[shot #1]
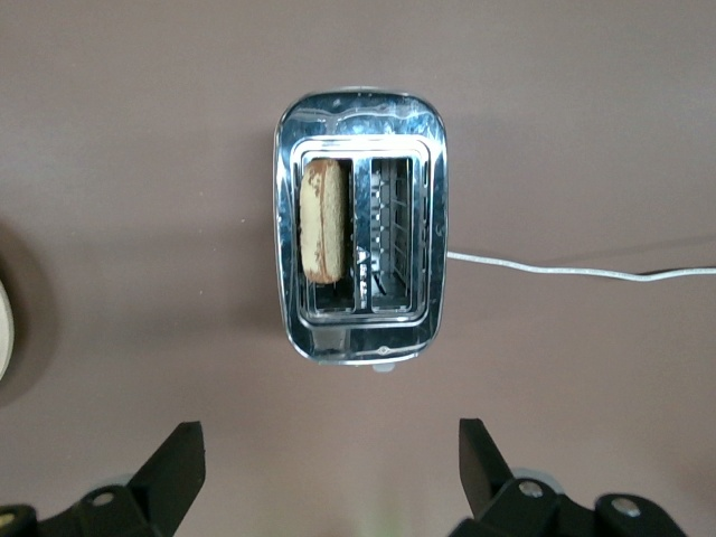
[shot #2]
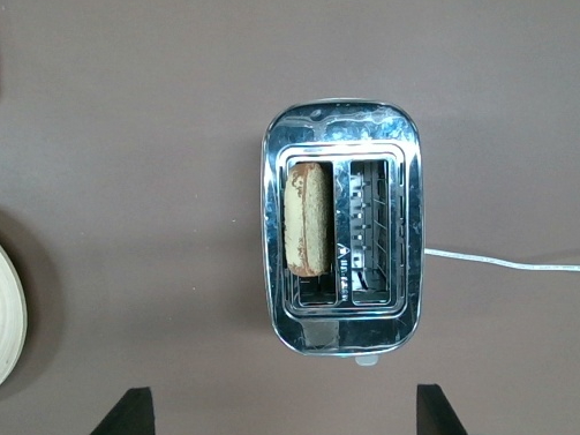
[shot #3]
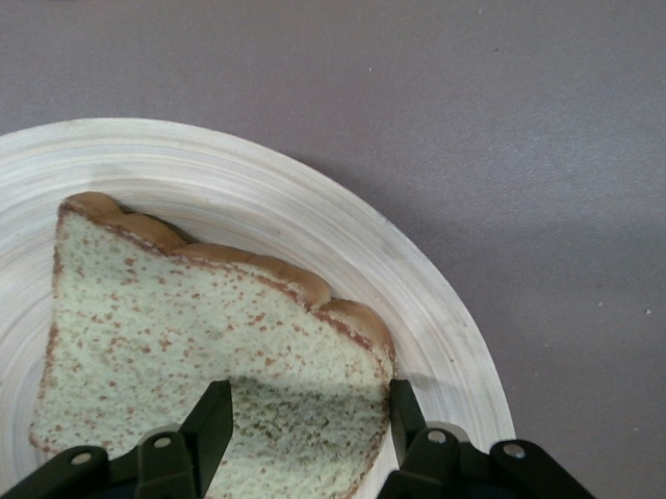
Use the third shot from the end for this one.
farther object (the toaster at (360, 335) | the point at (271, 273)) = point at (271, 273)
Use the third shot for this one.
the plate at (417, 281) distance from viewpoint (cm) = 14
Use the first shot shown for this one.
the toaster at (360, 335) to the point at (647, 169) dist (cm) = 46
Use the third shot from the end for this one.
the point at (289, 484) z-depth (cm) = 64
